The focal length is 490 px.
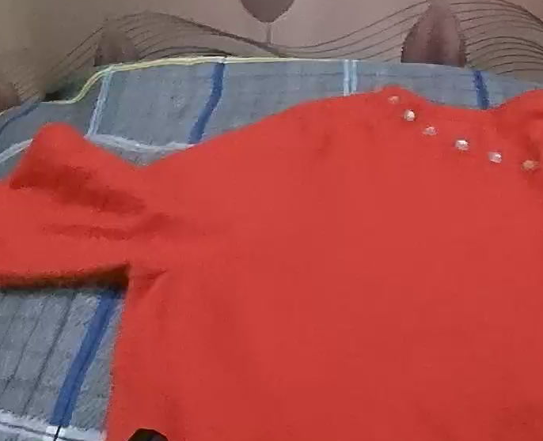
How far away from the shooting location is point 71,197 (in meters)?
0.28

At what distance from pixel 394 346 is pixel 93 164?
194mm

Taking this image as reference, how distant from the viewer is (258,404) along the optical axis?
0.561 ft

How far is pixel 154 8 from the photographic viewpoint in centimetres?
40.7

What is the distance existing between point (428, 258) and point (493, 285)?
3.1cm

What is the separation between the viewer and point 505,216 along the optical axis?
218mm

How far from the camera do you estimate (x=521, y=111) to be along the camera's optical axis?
0.30 metres

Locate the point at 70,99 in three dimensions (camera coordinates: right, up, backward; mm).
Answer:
(-198, 120, -440)

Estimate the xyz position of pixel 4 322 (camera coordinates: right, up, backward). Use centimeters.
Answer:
(-14.1, -4.6, -22.2)

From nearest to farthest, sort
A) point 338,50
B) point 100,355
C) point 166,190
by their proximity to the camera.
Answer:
1. point 100,355
2. point 166,190
3. point 338,50

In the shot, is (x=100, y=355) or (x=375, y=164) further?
(x=375, y=164)

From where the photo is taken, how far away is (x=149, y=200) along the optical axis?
0.26 meters

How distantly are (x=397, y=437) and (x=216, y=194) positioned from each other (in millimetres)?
153

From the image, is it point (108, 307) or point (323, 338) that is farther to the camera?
point (108, 307)

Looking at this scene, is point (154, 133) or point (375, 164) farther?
point (154, 133)

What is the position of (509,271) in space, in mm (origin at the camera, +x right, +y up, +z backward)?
(102, -21, -193)

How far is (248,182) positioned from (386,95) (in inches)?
5.65

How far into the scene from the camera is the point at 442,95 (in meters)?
0.36

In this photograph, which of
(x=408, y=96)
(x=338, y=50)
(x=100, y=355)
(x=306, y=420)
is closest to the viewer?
(x=306, y=420)

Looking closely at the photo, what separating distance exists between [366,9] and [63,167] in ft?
0.85

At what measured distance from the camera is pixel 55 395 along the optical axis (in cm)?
18.3

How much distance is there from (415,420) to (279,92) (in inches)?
11.41

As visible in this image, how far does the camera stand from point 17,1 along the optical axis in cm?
40.2
